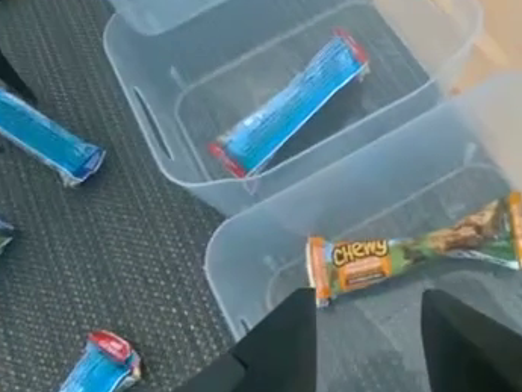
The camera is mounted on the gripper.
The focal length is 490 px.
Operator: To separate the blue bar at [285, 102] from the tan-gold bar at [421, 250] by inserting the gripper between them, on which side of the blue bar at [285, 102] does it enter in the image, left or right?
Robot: right
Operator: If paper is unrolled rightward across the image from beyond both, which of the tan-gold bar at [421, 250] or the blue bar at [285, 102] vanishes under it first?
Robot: the blue bar
